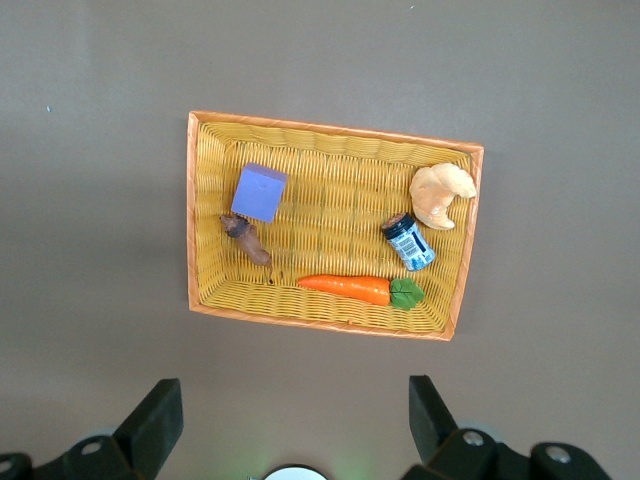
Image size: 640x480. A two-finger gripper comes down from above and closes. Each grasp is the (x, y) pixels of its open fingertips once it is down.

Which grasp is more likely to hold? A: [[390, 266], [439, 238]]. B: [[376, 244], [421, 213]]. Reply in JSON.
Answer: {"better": "A", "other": "blocked"}

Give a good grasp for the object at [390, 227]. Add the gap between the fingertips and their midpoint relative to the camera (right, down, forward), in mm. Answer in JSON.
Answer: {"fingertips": [[390, 251], [422, 228]], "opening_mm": 58, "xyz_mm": [127, -2, 584]}

